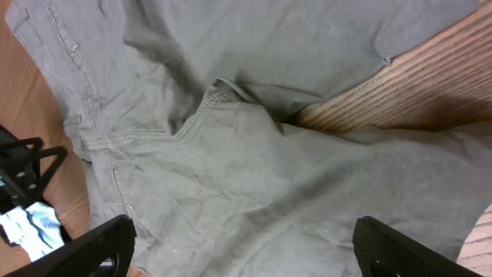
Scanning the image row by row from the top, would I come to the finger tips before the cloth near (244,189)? no
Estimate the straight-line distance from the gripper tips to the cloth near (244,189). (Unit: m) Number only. 0.174
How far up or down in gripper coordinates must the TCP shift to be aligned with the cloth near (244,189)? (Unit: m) 0.091 down
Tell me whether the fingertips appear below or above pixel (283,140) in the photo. below
